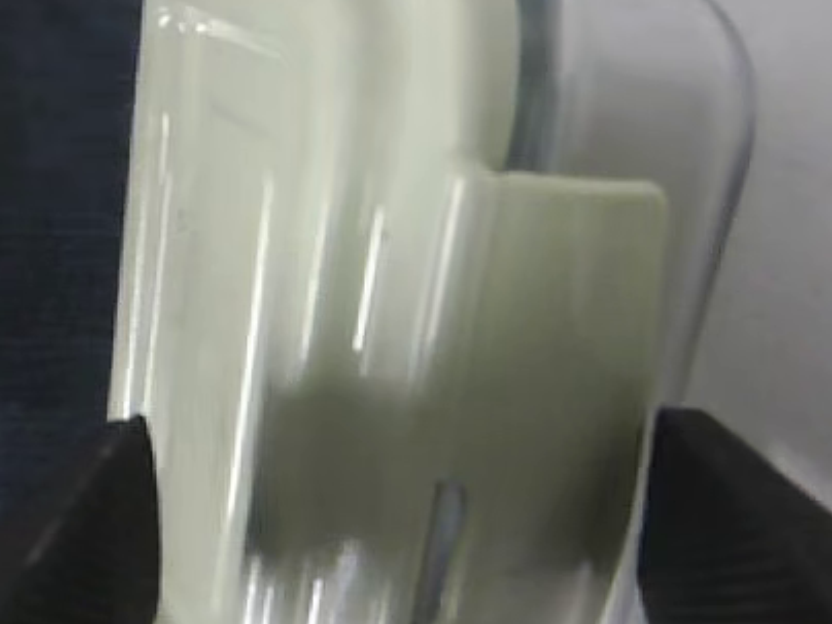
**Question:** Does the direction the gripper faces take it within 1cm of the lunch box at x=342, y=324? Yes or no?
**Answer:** no

